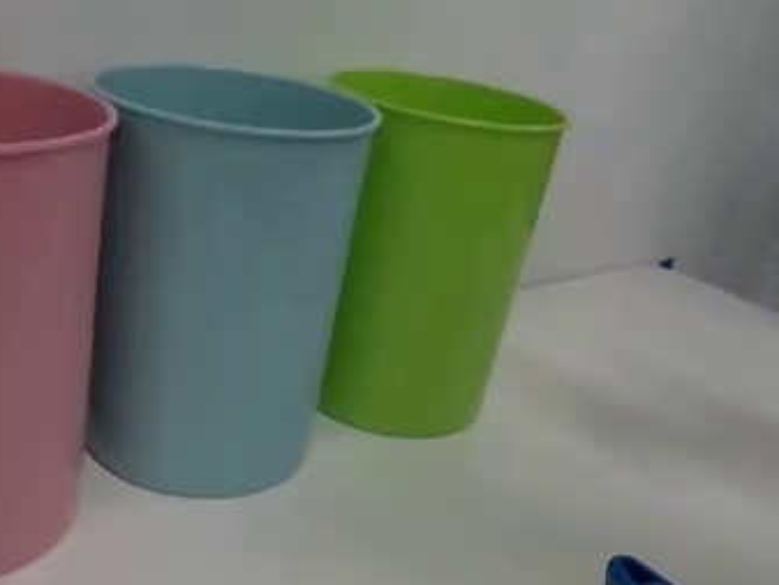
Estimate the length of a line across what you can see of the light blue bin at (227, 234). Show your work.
Physical size ≈ 27.0 cm
Edge pixels: (228, 494), (237, 73)
Size in pixels = sqrt((237 - 228)^2 + (494 - 73)^2) = 421 px
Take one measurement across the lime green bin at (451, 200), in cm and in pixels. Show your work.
Physical size ≈ 25.9 cm
Edge pixels: (435, 434), (450, 79)
Size in pixels = sqrt((450 - 435)^2 + (434 - 79)^2) = 355 px
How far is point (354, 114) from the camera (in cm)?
55.1
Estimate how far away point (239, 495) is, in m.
0.55
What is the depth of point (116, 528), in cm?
50.8
